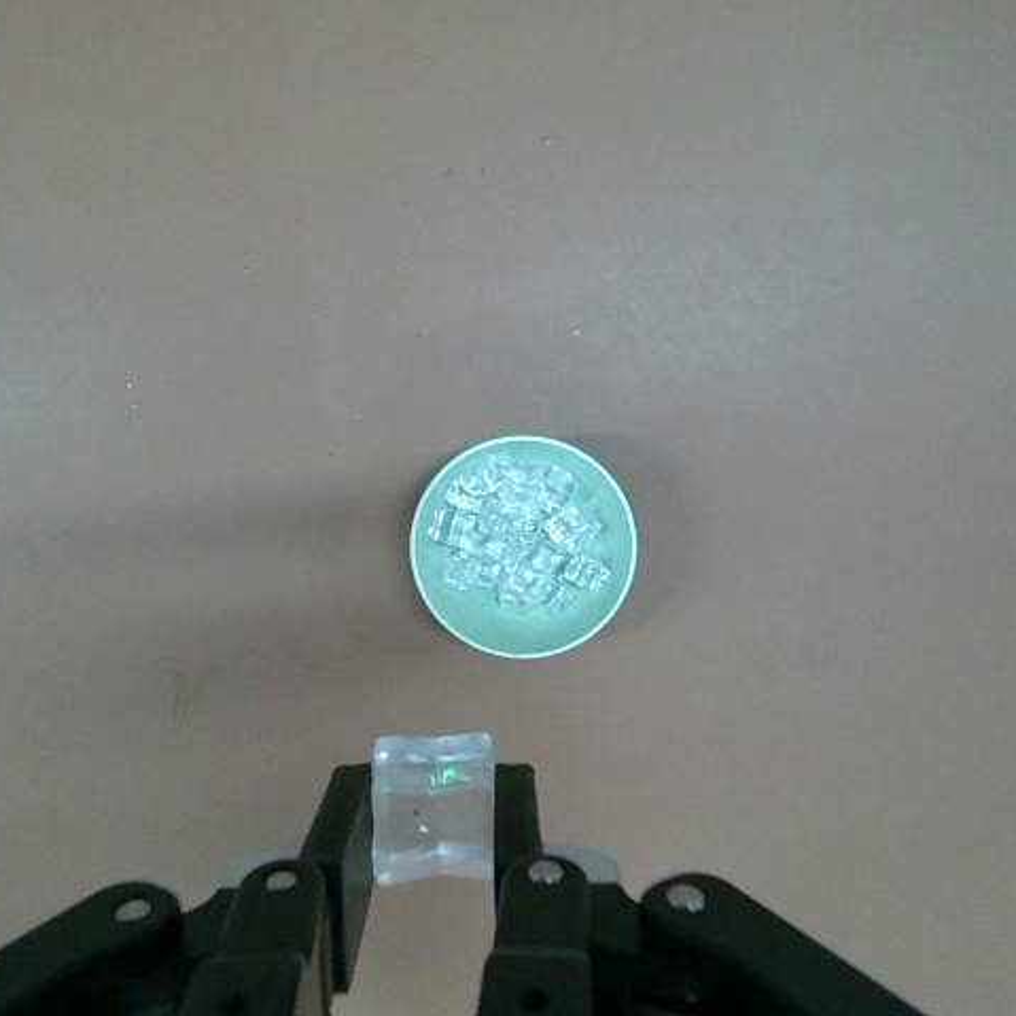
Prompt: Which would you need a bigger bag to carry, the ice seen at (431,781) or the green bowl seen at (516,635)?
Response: the green bowl

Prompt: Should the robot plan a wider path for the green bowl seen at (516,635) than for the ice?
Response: yes

